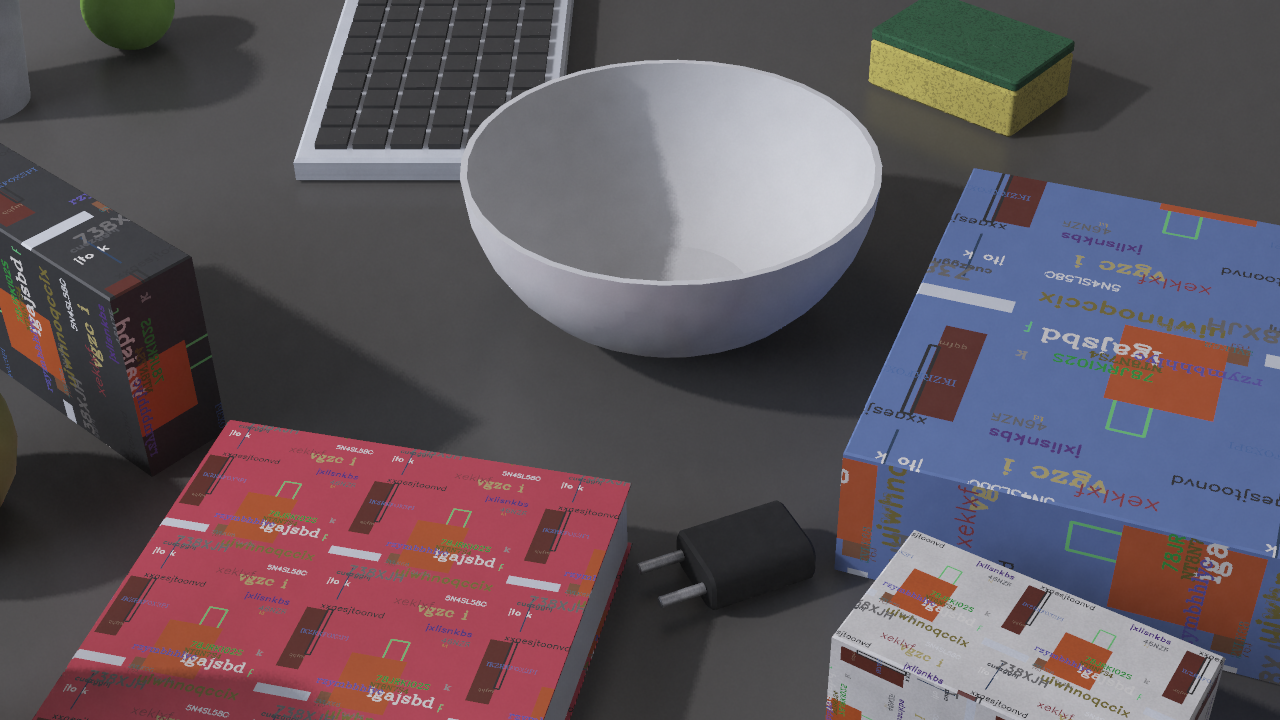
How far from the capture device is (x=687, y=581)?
683 millimetres

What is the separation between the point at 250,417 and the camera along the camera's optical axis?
0.76 metres

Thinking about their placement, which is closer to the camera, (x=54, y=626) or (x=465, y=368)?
(x=54, y=626)

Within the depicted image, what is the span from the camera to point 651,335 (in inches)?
28.91

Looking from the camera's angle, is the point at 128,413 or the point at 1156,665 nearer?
the point at 1156,665

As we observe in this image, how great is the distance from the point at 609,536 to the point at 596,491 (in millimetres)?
25

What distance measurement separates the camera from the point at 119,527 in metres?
0.71

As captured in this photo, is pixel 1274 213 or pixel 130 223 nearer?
pixel 130 223

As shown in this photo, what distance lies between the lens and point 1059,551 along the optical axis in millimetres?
640

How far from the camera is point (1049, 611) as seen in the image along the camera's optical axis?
59.6cm

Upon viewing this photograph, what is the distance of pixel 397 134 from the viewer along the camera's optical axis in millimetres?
910

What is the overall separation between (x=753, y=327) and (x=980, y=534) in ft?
0.47

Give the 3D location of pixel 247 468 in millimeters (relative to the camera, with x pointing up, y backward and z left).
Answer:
(-41, -689, 150)

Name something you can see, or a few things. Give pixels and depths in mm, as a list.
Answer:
- plug (739, 557): 666 mm
- bowl (671, 202): 863 mm

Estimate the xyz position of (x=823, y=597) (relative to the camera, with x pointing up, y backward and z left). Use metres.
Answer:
(-0.089, -0.676, -0.069)

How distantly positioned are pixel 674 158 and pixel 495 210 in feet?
0.33

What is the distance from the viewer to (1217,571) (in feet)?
2.03

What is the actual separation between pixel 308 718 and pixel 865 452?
0.22 meters
